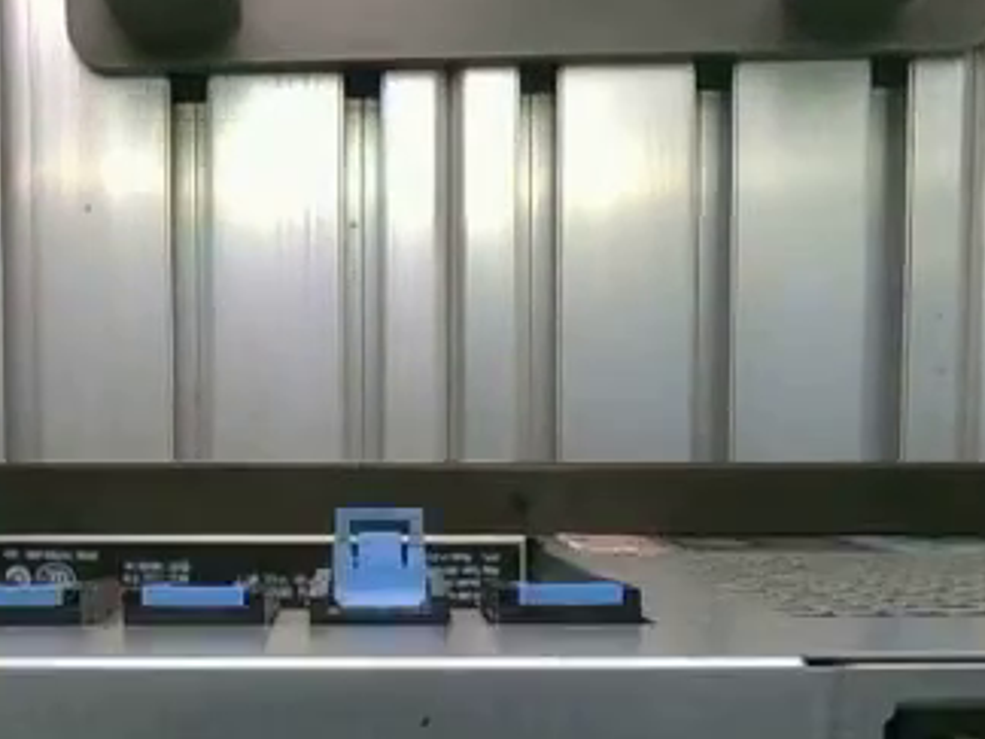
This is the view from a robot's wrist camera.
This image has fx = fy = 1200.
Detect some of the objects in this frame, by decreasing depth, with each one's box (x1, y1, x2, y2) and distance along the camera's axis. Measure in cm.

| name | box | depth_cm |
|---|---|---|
| blue plastic latch | [331, 508, 429, 608] | 14.3 |
| black plastic latch | [122, 581, 277, 626] | 13.1 |
| blue plastic latch | [517, 581, 626, 608] | 13.0 |
| black plastic latch | [480, 578, 645, 626] | 13.0 |

